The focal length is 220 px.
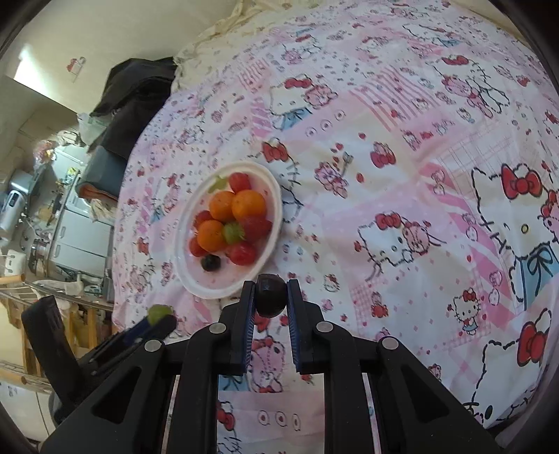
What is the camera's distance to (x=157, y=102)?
34.62 inches

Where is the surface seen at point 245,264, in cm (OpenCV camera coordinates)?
(-3.1, 3.8, 25.3)

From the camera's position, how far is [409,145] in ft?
0.563

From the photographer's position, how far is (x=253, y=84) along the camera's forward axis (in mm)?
385

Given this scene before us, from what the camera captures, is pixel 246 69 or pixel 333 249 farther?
pixel 246 69

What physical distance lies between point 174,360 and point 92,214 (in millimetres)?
1084

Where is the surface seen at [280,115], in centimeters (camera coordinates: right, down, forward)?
(1.5, -18.1, 29.8)

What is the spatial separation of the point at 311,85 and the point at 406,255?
0.938 feet

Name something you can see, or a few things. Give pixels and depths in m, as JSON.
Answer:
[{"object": "white plate", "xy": [206, 286], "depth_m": 0.274}, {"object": "green fruit", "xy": [159, 312], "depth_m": 0.199}, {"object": "dark berry", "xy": [210, 263], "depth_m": 0.281}, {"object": "bedsheet", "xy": [419, 175], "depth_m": 0.165}, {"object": "orange fruits", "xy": [249, 204], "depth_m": 0.257}]

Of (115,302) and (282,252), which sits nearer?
(282,252)

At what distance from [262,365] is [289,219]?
0.161 metres

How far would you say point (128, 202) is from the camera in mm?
472

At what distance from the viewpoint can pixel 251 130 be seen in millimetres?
303

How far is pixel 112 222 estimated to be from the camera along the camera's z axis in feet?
7.513

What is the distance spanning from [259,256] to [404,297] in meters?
0.163

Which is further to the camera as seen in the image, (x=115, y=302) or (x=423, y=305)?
(x=115, y=302)

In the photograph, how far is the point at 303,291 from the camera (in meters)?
0.209

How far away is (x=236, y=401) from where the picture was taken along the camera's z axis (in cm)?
18.4
